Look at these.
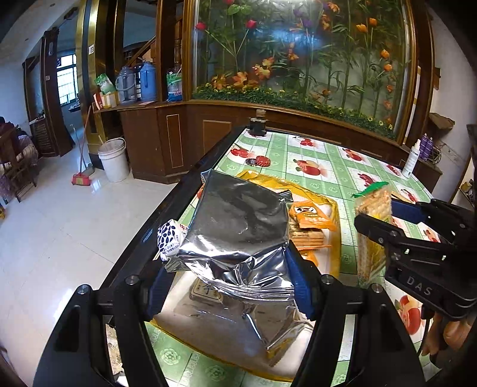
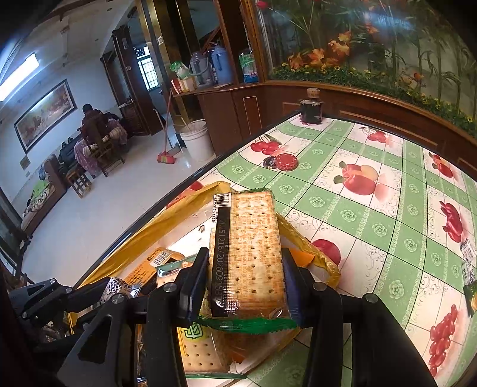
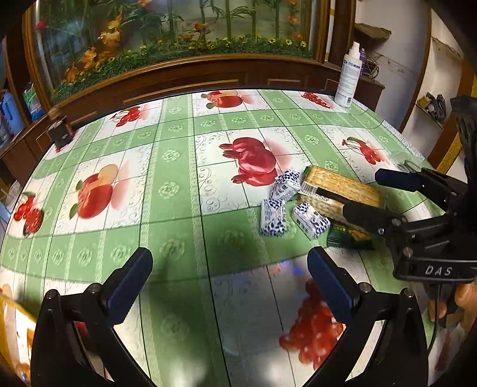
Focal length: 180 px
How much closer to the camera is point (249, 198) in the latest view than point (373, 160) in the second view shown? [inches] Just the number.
3.9

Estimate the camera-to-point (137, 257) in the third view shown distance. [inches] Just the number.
3.6

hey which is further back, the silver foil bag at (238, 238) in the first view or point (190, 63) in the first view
point (190, 63) in the first view

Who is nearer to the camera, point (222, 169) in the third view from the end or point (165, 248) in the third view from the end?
point (165, 248) in the third view from the end

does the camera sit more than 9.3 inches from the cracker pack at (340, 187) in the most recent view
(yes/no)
No

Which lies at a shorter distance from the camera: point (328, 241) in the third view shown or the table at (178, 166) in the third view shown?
point (328, 241) in the third view shown

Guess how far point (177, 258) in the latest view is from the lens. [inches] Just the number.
5.6

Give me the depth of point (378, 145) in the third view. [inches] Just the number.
10.0

